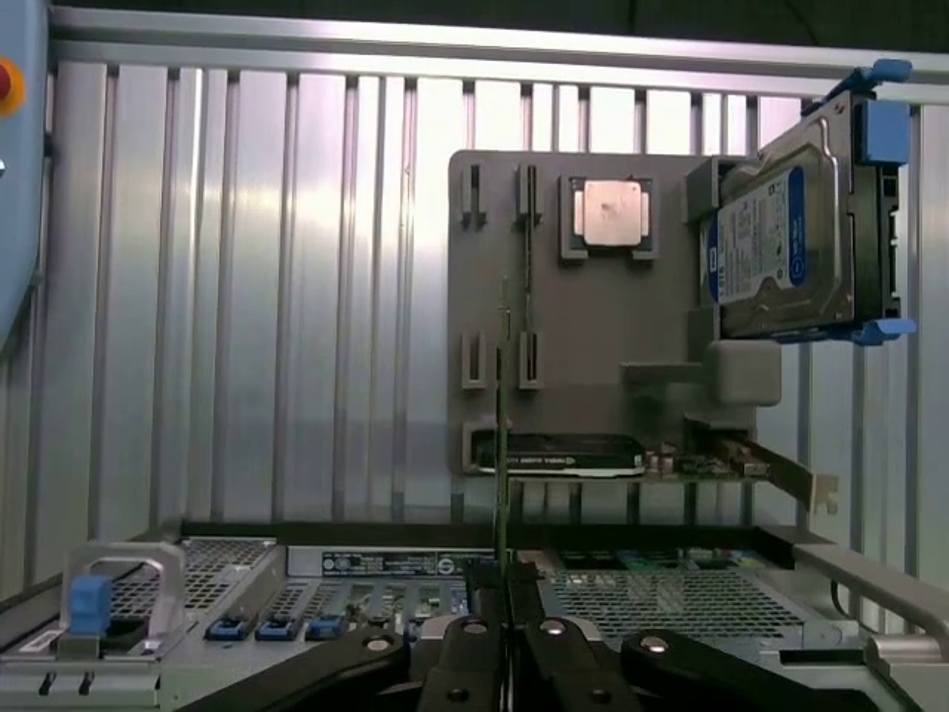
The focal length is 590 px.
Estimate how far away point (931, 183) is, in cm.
41.3
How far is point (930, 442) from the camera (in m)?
0.41
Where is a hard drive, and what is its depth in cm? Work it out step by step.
Pixel: (798, 238)
Edge pixels: (799, 125), (799, 335)
Apparent size = 335 - 125 = 210 px
Real size ≈ 10.3 cm
Distance = focal length * real size / apparent size = 590 * 10.3 / 210 = 28.9 cm
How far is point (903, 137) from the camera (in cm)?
24.4
